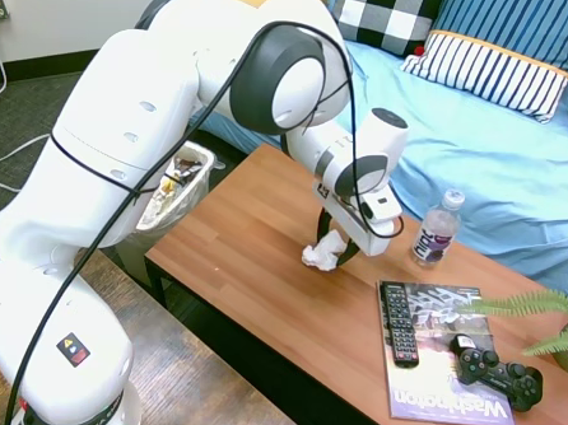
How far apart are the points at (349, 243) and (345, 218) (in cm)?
5.4
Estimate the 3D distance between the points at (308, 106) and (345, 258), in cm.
60.6
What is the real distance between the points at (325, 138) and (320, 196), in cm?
23.4
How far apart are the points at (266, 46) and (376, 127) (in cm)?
43.7
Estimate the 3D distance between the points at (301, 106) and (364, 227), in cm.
53.2
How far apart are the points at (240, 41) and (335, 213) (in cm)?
61.2
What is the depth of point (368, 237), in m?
0.908
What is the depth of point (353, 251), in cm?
96.8
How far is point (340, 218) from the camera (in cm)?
97.3
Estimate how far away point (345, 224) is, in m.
0.962
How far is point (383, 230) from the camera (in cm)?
88.7
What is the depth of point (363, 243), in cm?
92.3
